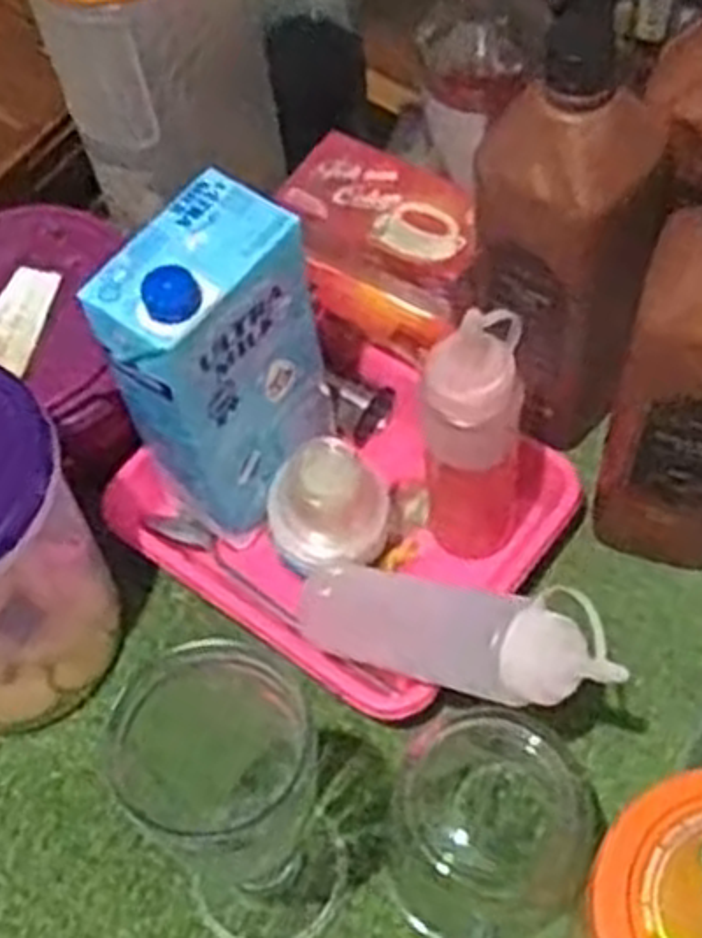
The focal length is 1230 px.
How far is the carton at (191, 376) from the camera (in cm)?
62.5
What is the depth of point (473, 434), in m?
0.599
